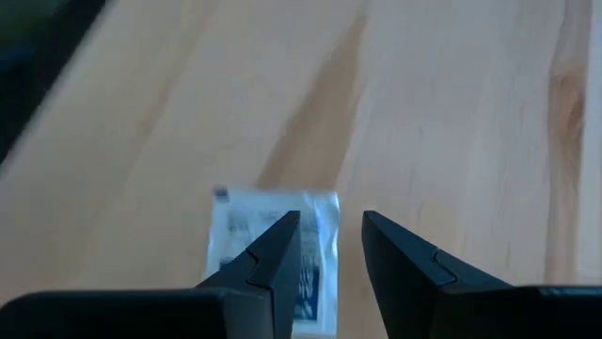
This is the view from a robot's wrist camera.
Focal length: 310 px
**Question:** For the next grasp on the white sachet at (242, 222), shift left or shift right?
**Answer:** Left

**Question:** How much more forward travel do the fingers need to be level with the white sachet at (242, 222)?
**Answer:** 0.006 m

